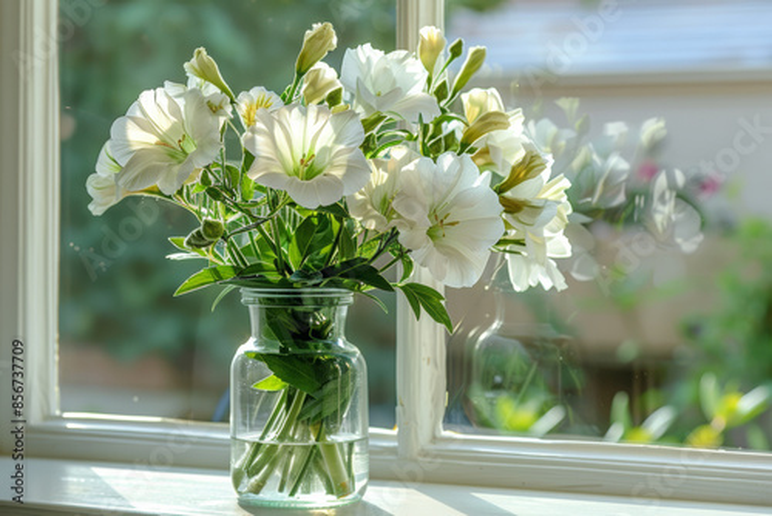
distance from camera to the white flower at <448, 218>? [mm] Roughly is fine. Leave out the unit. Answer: 918
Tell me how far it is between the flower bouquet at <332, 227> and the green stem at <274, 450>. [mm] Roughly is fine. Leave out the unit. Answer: 154
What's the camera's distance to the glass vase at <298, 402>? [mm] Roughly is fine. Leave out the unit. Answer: 977
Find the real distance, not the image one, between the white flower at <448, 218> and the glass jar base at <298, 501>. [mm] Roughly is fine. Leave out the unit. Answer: 219
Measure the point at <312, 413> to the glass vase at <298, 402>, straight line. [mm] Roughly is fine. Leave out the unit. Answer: 12
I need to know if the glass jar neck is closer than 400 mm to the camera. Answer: Nope.
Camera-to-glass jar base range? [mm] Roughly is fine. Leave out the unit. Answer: 976
